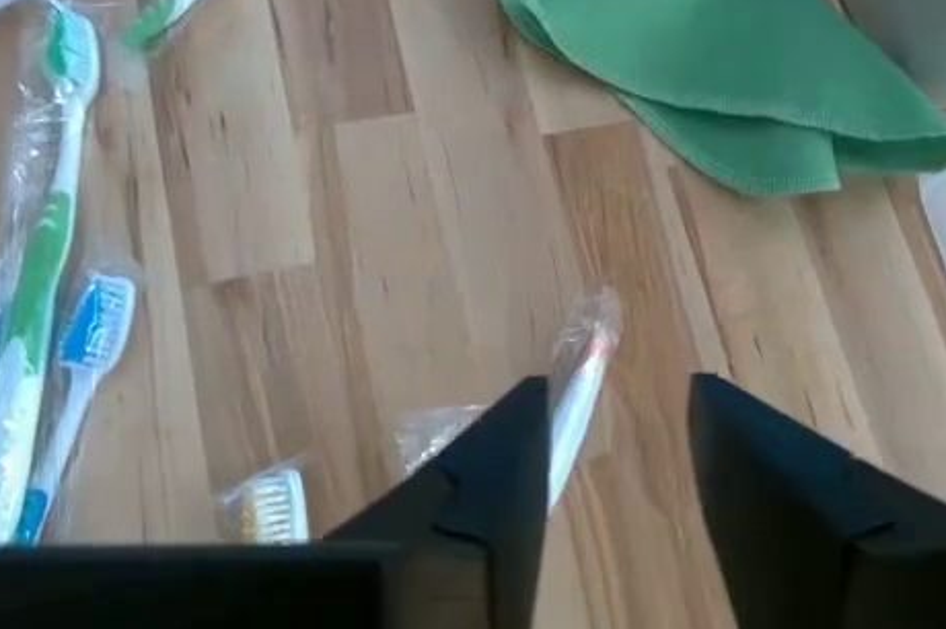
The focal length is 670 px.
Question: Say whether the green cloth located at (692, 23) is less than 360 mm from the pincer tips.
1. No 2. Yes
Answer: 2

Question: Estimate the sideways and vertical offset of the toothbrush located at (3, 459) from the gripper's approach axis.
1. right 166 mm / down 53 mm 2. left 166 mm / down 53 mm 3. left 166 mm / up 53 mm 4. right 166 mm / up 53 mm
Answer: 2

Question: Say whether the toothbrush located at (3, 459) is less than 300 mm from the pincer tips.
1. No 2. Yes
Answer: 2

